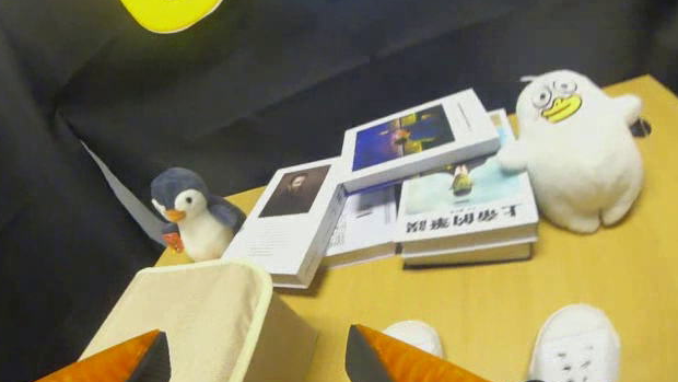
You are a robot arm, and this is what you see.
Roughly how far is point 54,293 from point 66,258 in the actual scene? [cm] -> Estimated: 14.2 centimetres.
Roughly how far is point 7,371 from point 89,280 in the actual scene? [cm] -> Estimated: 47.7 centimetres.
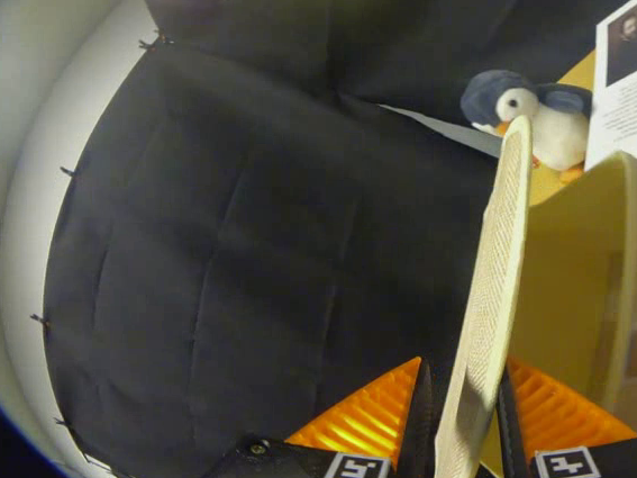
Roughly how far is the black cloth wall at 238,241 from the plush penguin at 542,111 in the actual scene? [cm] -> Estimated: 90.7 centimetres.
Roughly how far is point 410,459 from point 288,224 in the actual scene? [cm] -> Estimated: 104.4 centimetres.
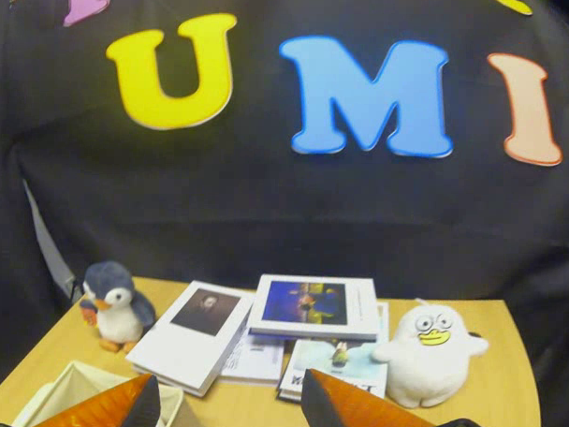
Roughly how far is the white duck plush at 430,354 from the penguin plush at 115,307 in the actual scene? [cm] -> Estimated: 57.1 centimetres.
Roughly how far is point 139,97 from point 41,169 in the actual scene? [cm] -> Estimated: 50.4 centimetres.
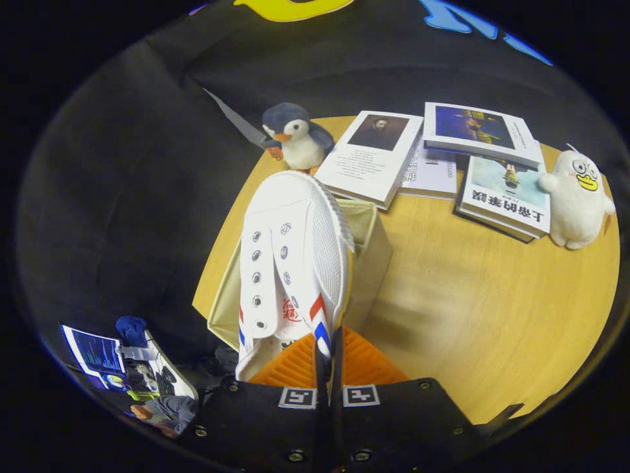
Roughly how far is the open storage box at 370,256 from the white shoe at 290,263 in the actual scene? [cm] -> Estimated: 15.4 centimetres.
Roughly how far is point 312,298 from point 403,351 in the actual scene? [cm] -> Estimated: 30.0 centimetres.
